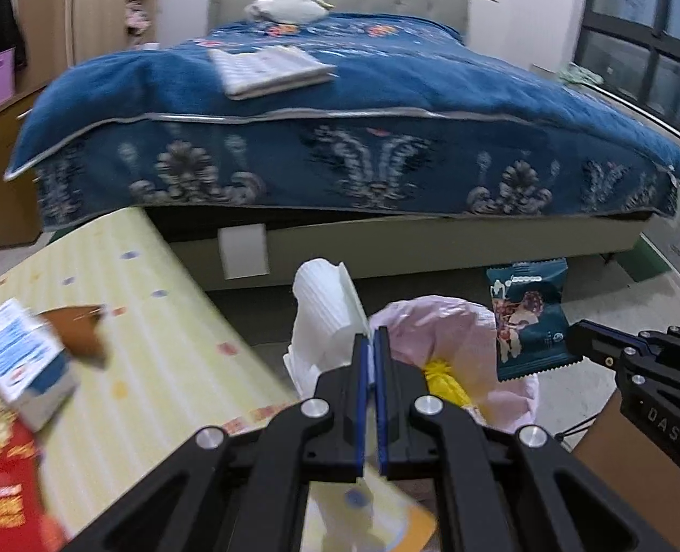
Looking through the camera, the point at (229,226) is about 22.1 in away.
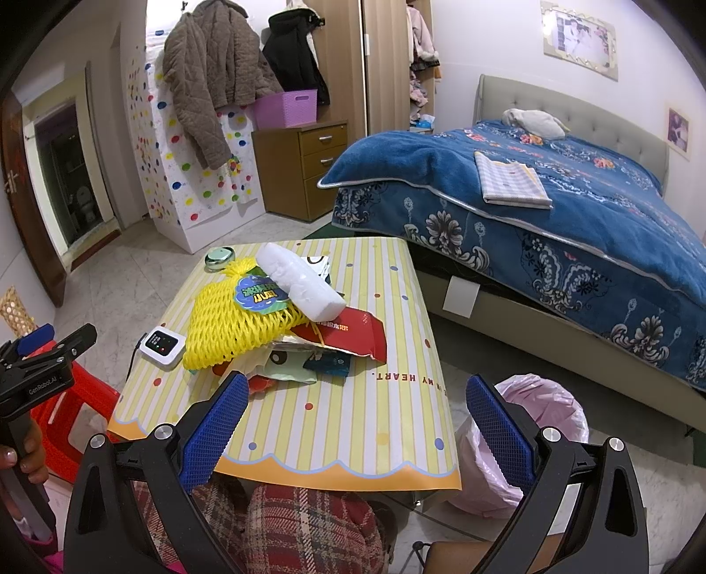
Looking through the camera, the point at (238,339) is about 10.0 in away.
